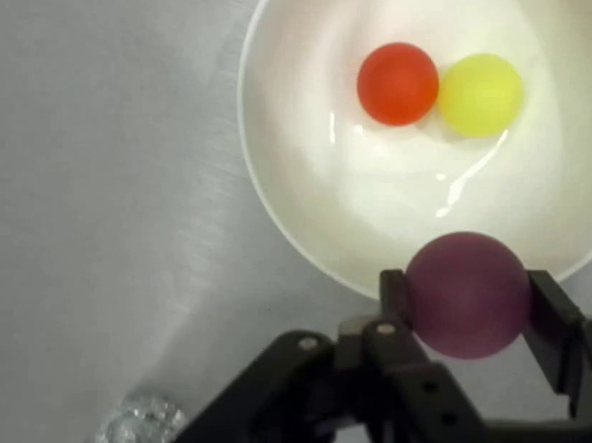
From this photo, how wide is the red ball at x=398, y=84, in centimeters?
3.7 centimeters.

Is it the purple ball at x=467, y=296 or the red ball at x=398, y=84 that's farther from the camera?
The red ball.

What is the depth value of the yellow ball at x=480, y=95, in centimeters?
23.7 centimeters.

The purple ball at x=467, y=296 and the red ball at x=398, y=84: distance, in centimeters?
12.8 centimeters.

